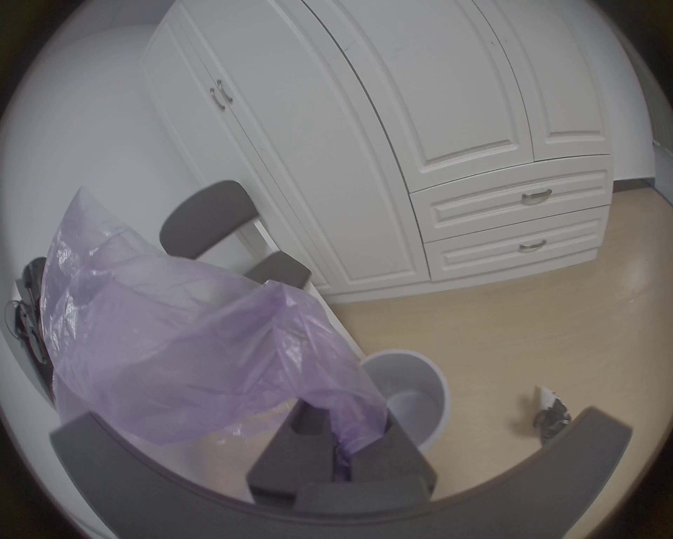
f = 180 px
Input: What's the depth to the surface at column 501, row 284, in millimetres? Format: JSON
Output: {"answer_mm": 558}
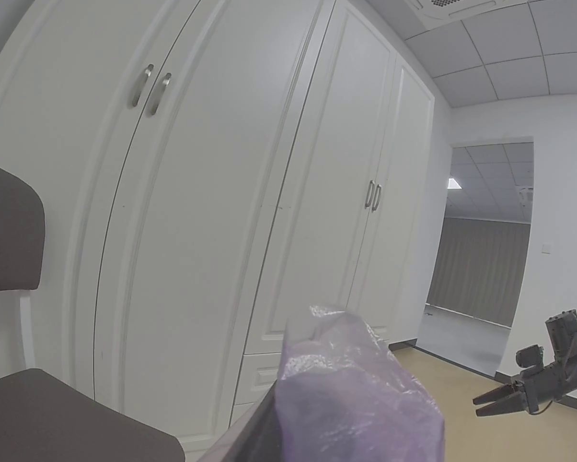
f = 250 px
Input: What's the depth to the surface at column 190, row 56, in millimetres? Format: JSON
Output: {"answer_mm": 524}
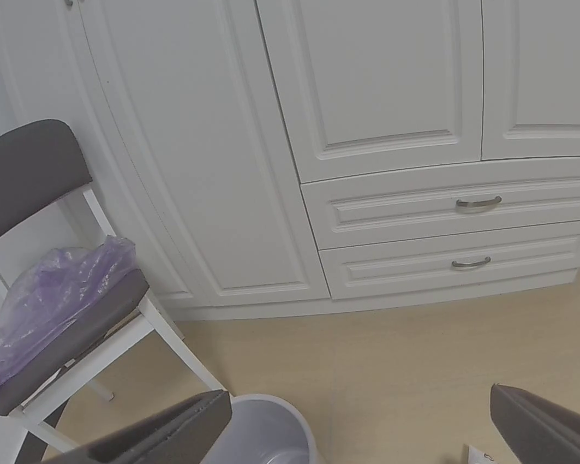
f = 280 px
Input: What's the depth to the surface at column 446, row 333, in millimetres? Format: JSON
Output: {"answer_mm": 660}
